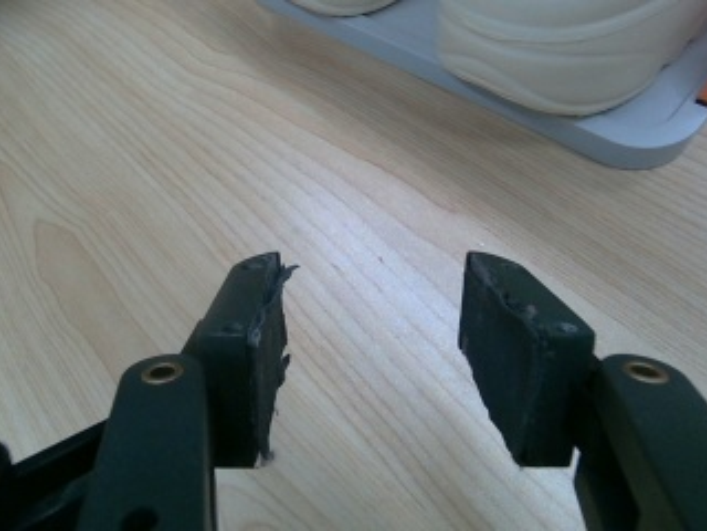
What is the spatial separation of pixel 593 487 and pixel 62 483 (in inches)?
2.88

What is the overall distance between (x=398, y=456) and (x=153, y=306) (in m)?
0.113

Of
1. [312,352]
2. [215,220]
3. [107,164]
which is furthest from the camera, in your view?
[107,164]

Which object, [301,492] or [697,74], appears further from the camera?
[697,74]

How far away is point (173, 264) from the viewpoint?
20.0 cm

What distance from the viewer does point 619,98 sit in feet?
0.579

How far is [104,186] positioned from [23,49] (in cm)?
14.7

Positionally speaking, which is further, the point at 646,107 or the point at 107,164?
the point at 107,164

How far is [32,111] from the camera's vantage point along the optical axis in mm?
263

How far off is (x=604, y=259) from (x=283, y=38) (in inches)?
7.49

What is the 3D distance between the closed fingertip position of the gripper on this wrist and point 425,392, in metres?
0.062

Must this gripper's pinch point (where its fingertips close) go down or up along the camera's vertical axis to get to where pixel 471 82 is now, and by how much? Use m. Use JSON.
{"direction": "up", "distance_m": 0.076}

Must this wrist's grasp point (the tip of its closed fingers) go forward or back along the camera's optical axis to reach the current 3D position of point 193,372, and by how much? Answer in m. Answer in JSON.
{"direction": "back", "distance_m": 0.044}

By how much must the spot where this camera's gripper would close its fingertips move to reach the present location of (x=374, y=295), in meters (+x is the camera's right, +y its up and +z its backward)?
(0.003, -0.005, -0.065)

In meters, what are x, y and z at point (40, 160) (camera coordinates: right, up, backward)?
(-0.164, 0.055, -0.244)

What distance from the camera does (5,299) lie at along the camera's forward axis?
0.207 m

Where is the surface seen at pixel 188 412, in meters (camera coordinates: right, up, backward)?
(-0.021, -0.019, -0.061)

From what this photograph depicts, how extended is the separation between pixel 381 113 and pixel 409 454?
14.3 cm

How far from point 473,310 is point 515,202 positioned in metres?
0.100

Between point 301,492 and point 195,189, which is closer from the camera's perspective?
point 301,492

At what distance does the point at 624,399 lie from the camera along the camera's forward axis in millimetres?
64

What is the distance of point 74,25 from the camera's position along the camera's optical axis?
11.61 inches

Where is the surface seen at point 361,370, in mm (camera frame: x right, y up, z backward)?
(2, -36, -167)

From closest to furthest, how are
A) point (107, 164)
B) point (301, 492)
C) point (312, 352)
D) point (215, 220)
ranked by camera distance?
1. point (301, 492)
2. point (312, 352)
3. point (215, 220)
4. point (107, 164)

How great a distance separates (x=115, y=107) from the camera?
0.252 m

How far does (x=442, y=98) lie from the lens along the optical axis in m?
0.215

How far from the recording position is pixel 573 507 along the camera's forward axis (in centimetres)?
13.9
